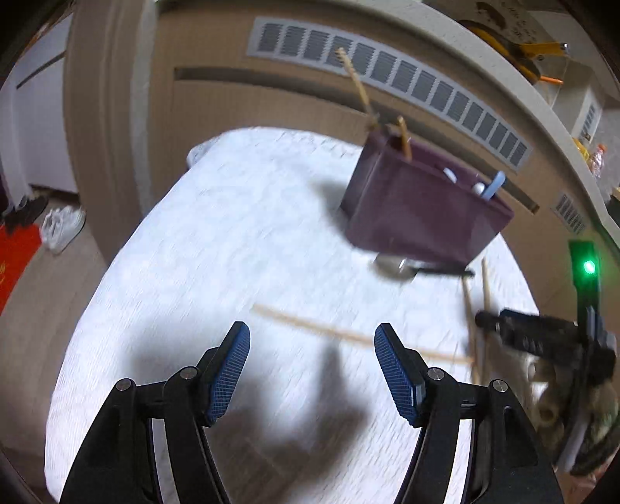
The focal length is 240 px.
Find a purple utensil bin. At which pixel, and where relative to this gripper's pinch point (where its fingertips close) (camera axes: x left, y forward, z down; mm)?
[422,209], offset (-99, 62, -82)

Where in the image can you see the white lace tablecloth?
(232,248)

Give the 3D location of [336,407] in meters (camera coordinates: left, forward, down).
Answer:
(-0.017, 0.131, 0.092)

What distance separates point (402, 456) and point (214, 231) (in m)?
0.233

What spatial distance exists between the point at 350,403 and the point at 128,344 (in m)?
0.151

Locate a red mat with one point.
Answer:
[15,252]

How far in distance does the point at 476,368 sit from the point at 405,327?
0.094m

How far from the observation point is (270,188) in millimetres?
261

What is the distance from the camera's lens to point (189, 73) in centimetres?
29.1

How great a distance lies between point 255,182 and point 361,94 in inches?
6.07

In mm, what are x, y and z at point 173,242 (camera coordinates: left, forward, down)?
(116, 177, -16)

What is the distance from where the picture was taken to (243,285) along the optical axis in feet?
0.564

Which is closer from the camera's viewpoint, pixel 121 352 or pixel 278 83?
pixel 121 352

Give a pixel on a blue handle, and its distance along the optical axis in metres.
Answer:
[495,184], 0.219 metres

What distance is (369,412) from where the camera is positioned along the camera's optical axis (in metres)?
0.132

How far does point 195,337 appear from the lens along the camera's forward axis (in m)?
0.136

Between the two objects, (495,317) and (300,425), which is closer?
(300,425)

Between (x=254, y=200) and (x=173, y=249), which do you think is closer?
(x=173, y=249)

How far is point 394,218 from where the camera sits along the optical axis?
202 mm

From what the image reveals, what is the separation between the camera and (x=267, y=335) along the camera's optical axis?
152 millimetres

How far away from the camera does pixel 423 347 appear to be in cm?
17.7
